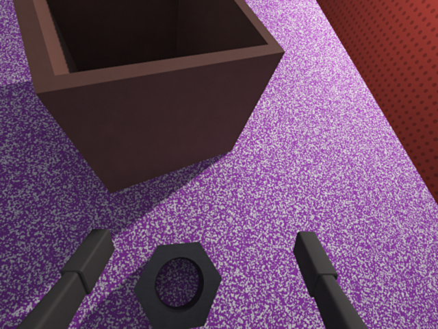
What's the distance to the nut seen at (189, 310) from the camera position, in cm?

10.3cm

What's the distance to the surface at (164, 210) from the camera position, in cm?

14.1cm

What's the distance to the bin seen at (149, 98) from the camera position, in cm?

8.1cm

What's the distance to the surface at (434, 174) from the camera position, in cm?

41.6cm

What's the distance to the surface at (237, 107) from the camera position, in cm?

11.7cm

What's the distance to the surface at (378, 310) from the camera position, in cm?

14.3cm

